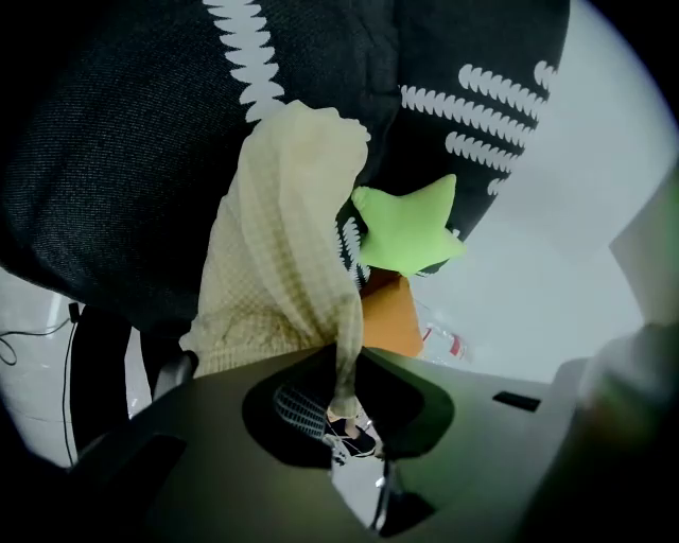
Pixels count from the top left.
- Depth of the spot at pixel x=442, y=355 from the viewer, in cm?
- 87.8 cm
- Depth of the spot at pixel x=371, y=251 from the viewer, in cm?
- 40.7 cm
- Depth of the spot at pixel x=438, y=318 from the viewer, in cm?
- 93.2 cm
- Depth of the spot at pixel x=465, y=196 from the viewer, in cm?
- 30.4 cm
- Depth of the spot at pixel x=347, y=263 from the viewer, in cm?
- 42.8 cm
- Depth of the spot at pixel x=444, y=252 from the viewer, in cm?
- 39.4 cm
